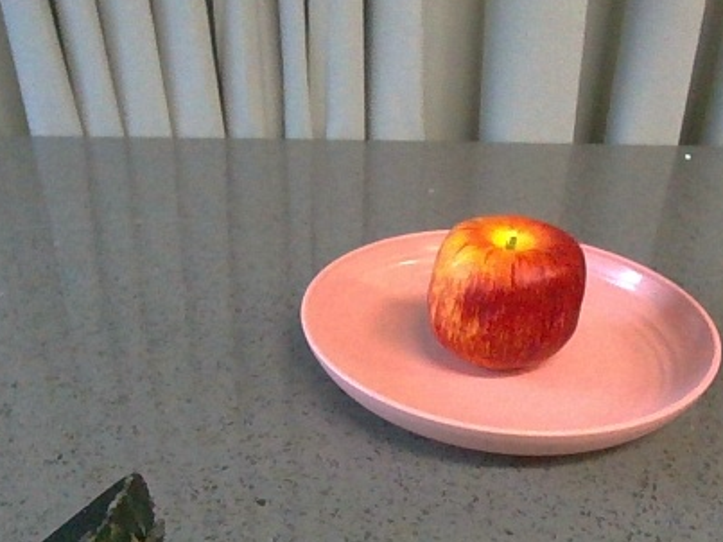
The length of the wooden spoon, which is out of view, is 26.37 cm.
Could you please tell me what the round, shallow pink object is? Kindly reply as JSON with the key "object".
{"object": "plate"}
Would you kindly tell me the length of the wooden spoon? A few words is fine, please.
26.37 cm
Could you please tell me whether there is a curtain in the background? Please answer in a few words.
Yes, there is.
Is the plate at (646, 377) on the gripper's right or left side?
With respect to the fingers, the plate at (646, 377) is located on the right.
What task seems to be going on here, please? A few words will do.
Placing or picking up an apple
